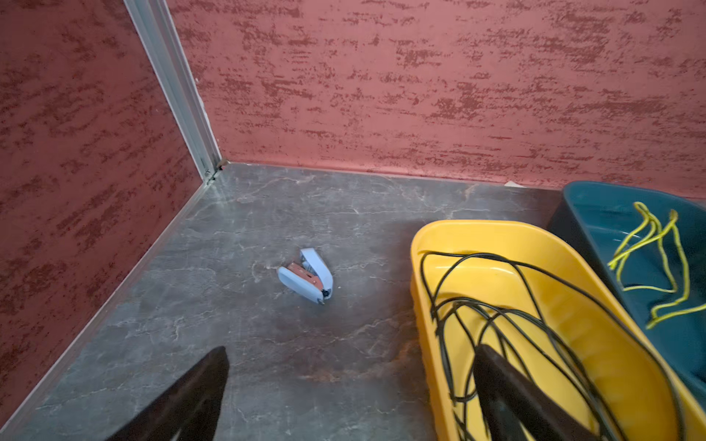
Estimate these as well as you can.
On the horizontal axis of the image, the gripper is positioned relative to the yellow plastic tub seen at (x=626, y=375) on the left.
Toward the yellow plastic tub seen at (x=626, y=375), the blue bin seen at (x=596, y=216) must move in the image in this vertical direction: down.
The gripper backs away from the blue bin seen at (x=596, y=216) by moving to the left.
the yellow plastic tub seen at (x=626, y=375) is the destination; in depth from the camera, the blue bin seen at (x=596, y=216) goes closer
